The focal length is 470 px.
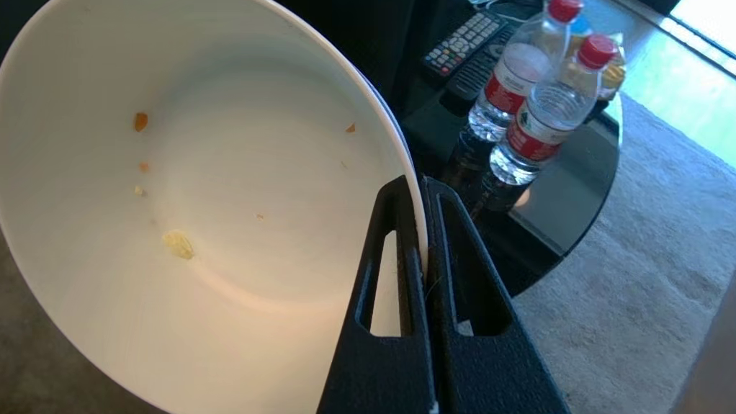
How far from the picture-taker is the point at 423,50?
0.70 meters

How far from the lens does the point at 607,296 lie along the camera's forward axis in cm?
101.9

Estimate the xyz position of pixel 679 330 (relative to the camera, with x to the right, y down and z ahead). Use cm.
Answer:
(69.1, 27.5, 100.2)

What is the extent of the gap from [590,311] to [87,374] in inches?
38.69

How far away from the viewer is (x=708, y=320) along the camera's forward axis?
1.03 meters

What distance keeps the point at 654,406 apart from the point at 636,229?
414mm

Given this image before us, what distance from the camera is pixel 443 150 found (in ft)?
2.02

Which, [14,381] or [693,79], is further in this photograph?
[693,79]

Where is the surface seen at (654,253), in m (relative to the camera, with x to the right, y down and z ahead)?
(0.691, 0.114, 1.095)

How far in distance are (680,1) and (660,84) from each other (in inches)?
17.15

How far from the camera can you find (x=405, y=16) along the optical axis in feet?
2.41

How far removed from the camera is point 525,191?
0.60 metres

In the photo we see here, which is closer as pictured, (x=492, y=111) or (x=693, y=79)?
(x=492, y=111)

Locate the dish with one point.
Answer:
(191, 199)

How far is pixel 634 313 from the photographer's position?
1008mm

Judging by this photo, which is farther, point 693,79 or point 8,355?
point 693,79

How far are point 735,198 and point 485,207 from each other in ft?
3.49

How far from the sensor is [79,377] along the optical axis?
31.03 inches
